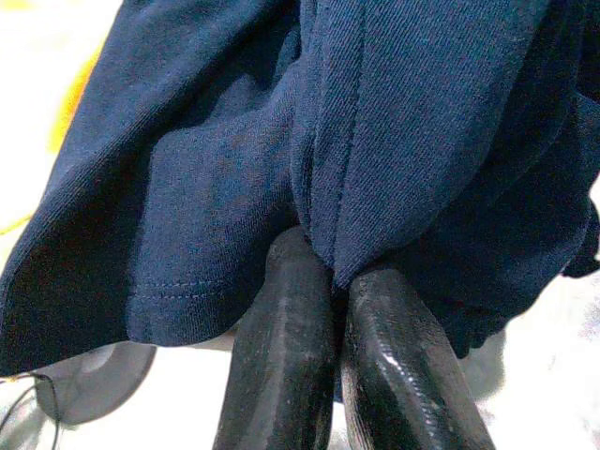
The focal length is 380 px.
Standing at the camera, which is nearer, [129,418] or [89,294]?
[89,294]

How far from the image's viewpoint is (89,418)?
72.4 cm

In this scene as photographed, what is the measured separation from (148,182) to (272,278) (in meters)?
0.052

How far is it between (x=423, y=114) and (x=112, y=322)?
0.092m

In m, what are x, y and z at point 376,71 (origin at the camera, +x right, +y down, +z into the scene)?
(0.013, -0.027, 0.065)

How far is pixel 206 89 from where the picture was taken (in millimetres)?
109

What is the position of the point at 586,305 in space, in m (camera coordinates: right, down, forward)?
(0.439, 0.118, 0.571)

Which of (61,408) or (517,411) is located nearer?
(517,411)

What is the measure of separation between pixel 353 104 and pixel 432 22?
19 millimetres

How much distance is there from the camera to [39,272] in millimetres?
89

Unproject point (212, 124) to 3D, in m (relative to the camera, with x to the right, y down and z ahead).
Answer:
(-0.024, -0.029, 0.105)

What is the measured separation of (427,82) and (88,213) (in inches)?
3.23

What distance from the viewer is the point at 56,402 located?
0.755m

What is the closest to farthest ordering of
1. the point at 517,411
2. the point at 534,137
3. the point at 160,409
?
the point at 534,137
the point at 517,411
the point at 160,409

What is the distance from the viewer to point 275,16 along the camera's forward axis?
4.31 inches

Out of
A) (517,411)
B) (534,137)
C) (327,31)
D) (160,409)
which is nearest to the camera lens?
(327,31)

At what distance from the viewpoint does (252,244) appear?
92 mm

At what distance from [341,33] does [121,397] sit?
0.822 meters

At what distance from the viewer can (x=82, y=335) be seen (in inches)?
3.91

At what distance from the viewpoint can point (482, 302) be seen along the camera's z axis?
4.09 inches

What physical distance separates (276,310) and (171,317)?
4.5 cm

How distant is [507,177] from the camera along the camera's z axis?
0.090 metres

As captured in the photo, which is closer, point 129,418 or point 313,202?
point 313,202
